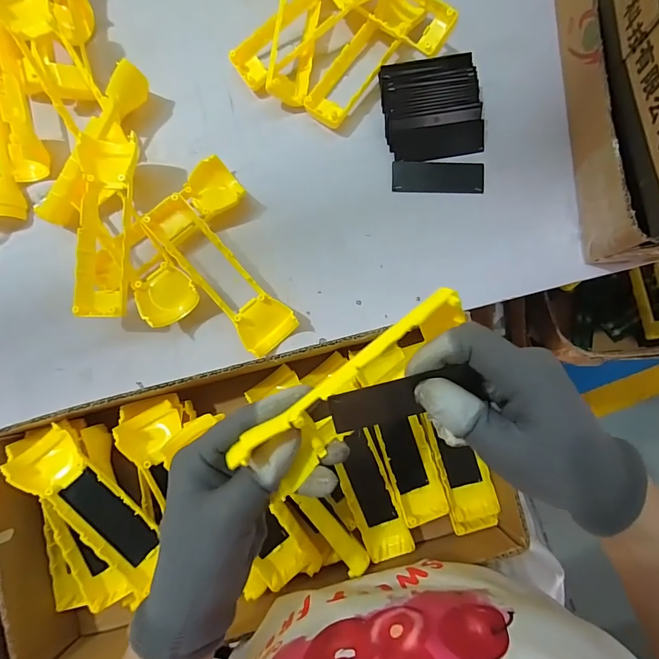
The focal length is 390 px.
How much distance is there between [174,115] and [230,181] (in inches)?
3.85

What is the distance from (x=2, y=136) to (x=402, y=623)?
1.727 ft

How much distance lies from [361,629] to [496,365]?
17.5cm

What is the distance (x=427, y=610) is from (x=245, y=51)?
48.9 centimetres

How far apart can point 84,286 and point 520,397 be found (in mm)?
355

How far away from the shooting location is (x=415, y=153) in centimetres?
38.4

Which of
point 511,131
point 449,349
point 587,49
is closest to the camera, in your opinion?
point 449,349

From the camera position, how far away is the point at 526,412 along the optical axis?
0.197 m

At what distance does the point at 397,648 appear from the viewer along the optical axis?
0.717 ft

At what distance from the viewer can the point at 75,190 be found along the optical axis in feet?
1.175

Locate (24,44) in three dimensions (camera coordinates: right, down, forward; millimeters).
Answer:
(-275, -259, 349)

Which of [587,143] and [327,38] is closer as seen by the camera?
[587,143]

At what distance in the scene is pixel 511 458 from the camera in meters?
0.200

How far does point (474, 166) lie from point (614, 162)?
11.9cm

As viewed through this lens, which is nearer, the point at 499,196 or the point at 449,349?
the point at 449,349

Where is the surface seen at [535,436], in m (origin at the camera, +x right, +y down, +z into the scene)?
(0.104, 0.053, 0.196)

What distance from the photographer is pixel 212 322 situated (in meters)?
0.382

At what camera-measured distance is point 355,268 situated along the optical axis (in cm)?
38.4

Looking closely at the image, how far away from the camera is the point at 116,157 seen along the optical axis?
0.368 m

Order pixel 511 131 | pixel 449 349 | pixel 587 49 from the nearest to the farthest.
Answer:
pixel 449 349, pixel 587 49, pixel 511 131

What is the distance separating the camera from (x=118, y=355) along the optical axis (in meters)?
0.387

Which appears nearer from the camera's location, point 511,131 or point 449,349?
point 449,349

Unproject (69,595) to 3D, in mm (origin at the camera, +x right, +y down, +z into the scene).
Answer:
(-238, 242, 376)
